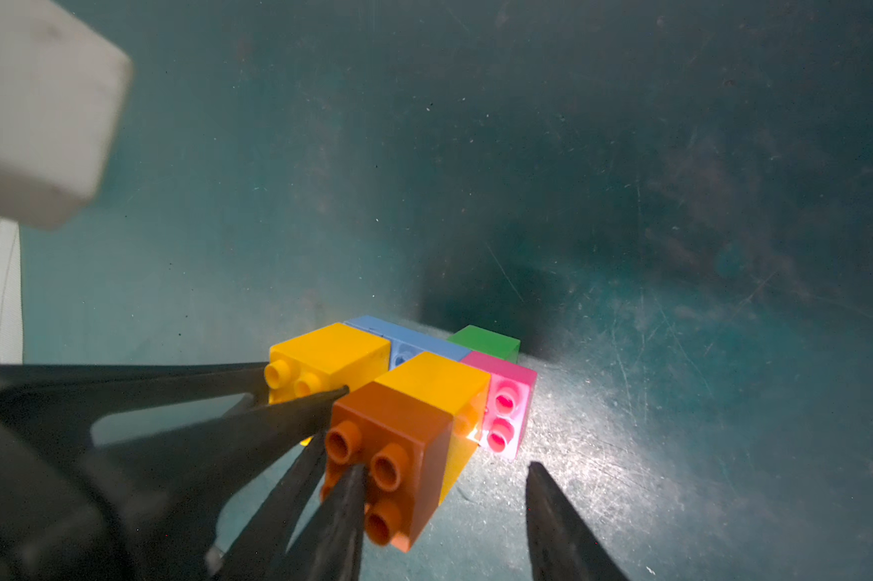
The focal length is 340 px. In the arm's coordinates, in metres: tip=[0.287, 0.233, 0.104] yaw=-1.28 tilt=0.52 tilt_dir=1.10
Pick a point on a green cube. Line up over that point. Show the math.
Green cube: pixel (494, 342)
Going straight down, the gripper lands at: (437, 486)
Error right in the picture ≈ -0.001 m
Error up in the picture ≈ 0.022 m
Picture right, in the arm's axes = (cos(yaw), sin(yaw)) = (cos(-1.28), sin(-1.28)) = (0.287, -0.958)
Picture up, in the arm's axes = (-sin(yaw), cos(yaw)) = (0.958, 0.287)
Move = error right × picture right + error up × picture up = -0.001 × (0.287, -0.958) + 0.022 × (0.958, 0.287) = (0.021, 0.007) m
Target = tip + move = (0.287, 0.233) + (0.021, 0.007) = (0.308, 0.240) m
Length of the move = √(0.021² + 0.007²) = 0.022 m
Lined up before moving (within 0.02 m)? 0.022 ≥ 0.02, so no
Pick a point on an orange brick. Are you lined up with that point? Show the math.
Orange brick: pixel (391, 433)
Going straight down, the gripper lands at: (437, 486)
Error right in the picture ≈ -0.007 m
Error up in the picture ≈ 0.020 m
Picture right, in the arm's axes = (cos(yaw), sin(yaw)) = (cos(-1.28), sin(-1.28)) = (0.287, -0.958)
Picture up, in the arm's axes = (-sin(yaw), cos(yaw)) = (0.958, 0.287)
Move = error right × picture right + error up × picture up = -0.007 × (0.287, -0.958) + 0.020 × (0.958, 0.287) = (0.017, 0.012) m
Target = tip + move = (0.287, 0.233) + (0.017, 0.012) = (0.304, 0.245) m
Length of the move = √(0.017² + 0.012²) = 0.021 m
Lined up (within 0.02 m)? 0.021 ≥ 0.02, so no
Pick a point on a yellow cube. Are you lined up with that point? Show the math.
Yellow cube: pixel (335, 356)
Going straight down, the gripper lands at: (437, 486)
Error right in the picture ≈ -0.047 m
Error up in the picture ≈ 0.025 m
Picture right, in the arm's axes = (cos(yaw), sin(yaw)) = (cos(-1.28), sin(-1.28)) = (0.287, -0.958)
Picture up, in the arm's axes = (-sin(yaw), cos(yaw)) = (0.958, 0.287)
Move = error right × picture right + error up × picture up = -0.047 × (0.287, -0.958) + 0.025 × (0.958, 0.287) = (0.010, 0.052) m
Target = tip + move = (0.287, 0.233) + (0.010, 0.052) = (0.297, 0.285) m
Length of the move = √(0.010² + 0.052²) = 0.053 m
Lined up (within 0.02 m)? 0.053 ≥ 0.02, so no
